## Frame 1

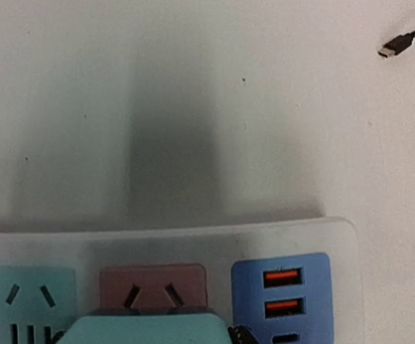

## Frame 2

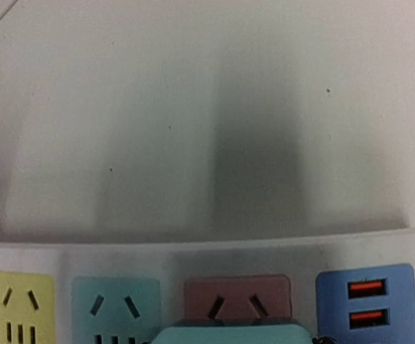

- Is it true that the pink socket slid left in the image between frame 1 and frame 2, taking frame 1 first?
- no
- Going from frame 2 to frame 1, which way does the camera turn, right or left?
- right
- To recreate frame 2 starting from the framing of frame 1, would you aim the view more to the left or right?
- left
